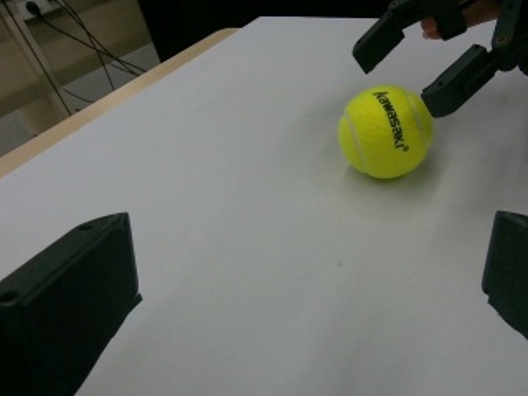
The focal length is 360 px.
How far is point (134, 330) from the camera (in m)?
0.209
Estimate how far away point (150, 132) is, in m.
0.394
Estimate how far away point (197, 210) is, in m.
0.284
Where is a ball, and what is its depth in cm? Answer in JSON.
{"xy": [386, 132], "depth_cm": 23.5}
